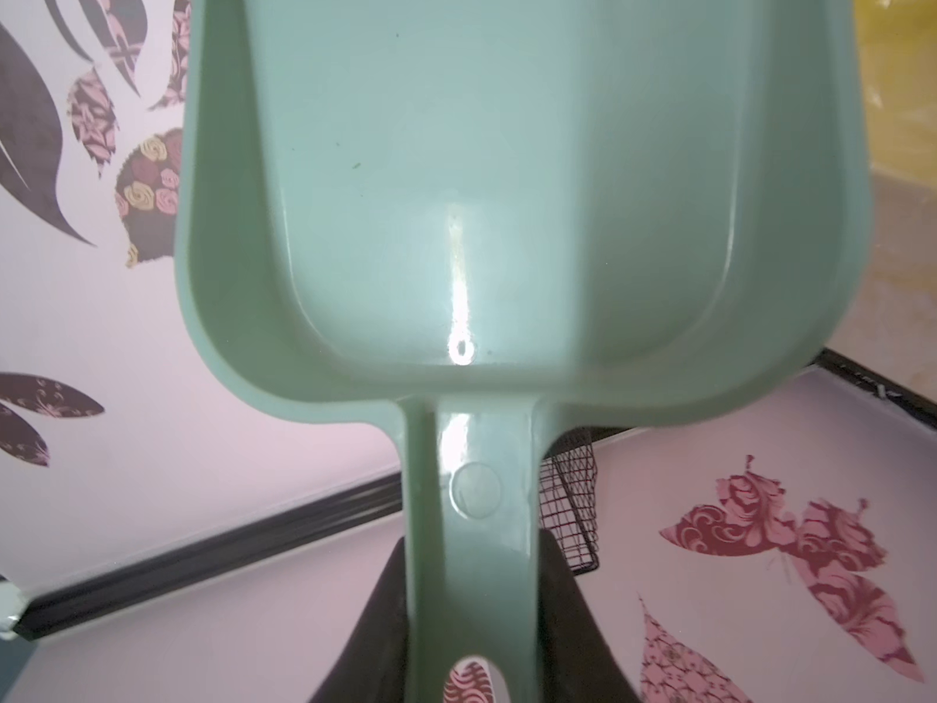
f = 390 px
- Which way is the teal dustpan from the hand, and how far along each of the hand's axes, in centimeters?
= right by 1.7, up by 6.6, forward by 4.8
